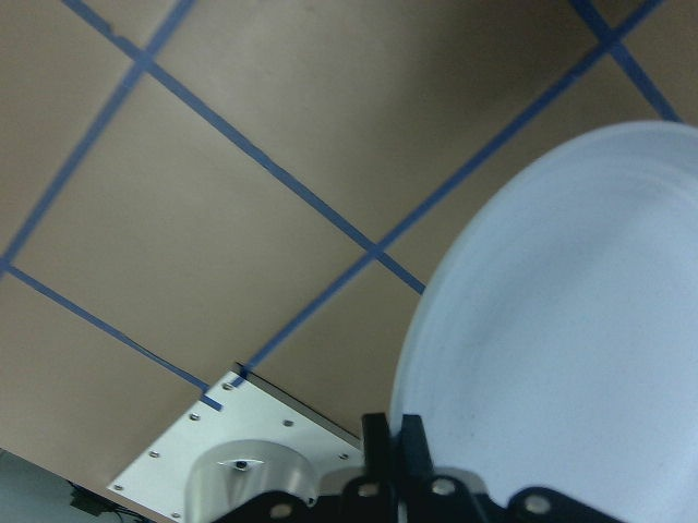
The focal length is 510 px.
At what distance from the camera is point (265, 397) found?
50.5cm

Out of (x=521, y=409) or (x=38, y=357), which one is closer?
(x=521, y=409)

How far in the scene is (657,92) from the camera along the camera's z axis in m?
0.380

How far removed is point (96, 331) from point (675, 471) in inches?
18.91

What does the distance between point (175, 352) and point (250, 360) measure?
0.251ft

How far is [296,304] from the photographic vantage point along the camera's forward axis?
1.567 feet

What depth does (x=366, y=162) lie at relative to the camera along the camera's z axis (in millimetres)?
415

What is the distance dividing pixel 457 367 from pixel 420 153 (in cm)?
24.9

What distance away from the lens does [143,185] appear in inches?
16.89

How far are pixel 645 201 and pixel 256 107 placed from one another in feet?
0.951

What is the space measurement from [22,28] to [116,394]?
0.359 m

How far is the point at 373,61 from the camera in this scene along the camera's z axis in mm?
374

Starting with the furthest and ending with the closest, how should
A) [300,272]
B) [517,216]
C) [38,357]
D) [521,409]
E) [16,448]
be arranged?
[16,448] → [38,357] → [300,272] → [521,409] → [517,216]

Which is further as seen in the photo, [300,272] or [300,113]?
[300,272]

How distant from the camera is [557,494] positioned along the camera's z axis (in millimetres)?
112

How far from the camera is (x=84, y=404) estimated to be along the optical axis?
0.554 meters

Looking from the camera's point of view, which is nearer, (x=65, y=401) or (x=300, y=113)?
(x=300, y=113)

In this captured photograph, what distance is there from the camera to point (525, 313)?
0.201 m

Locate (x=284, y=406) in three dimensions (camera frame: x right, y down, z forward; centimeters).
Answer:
(-7.4, 14.7, 50.9)

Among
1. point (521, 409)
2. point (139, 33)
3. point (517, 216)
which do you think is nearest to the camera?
point (517, 216)

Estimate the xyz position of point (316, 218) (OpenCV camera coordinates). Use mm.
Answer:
(-36, -36, 440)

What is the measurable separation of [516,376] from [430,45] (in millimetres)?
260

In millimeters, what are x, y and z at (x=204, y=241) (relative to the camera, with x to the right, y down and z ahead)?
(-137, -17, 456)
